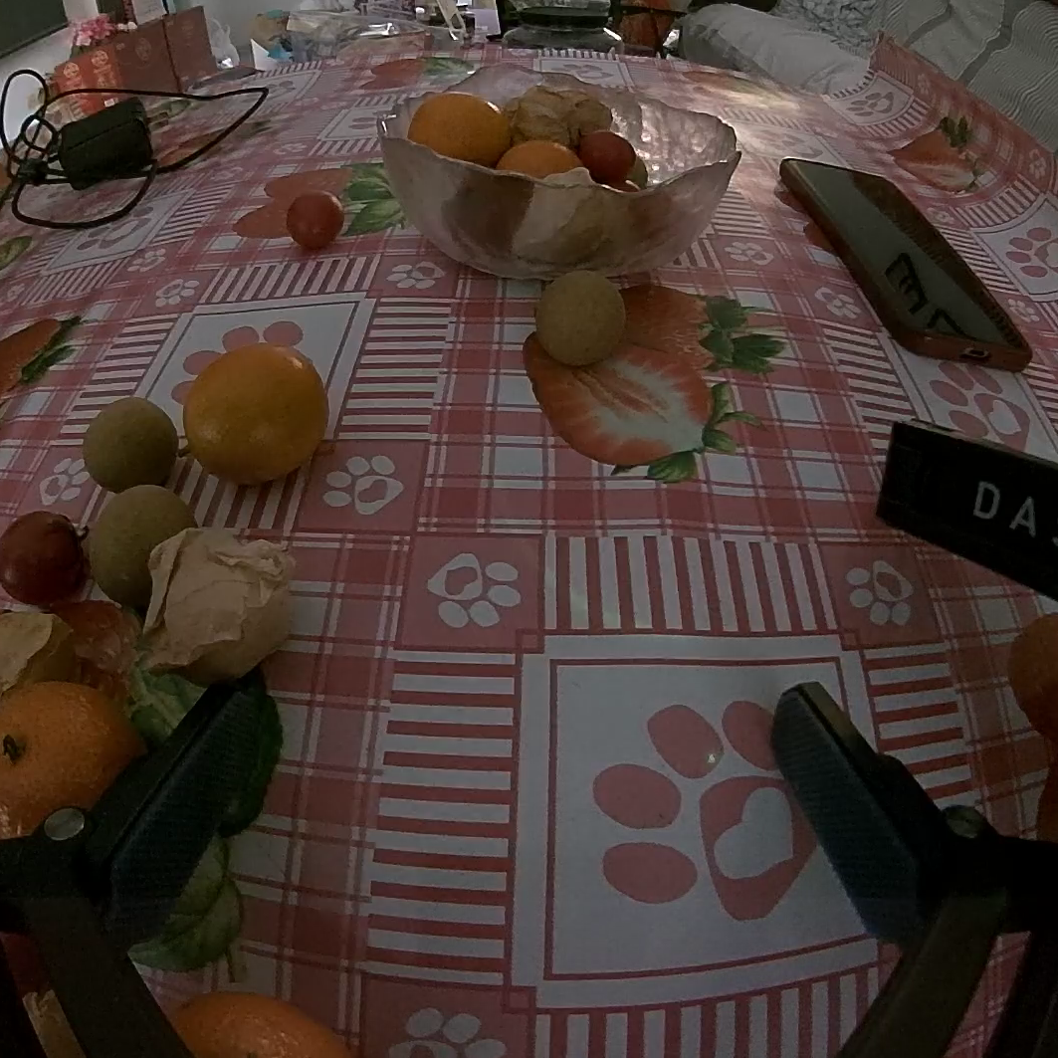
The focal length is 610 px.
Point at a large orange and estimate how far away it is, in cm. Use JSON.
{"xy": [257, 412], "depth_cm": 12.3}
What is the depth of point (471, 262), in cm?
18.5
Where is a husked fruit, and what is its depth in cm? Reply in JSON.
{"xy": [220, 606], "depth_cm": 10.0}
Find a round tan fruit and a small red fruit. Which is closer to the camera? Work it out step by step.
Round tan fruit: at (580, 317), depth ≈ 15.4 cm
Small red fruit: at (315, 220), depth ≈ 20.0 cm
Comparison: 15.4 < 20.0
Answer: round tan fruit
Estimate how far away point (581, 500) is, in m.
0.140
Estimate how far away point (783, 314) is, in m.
0.187
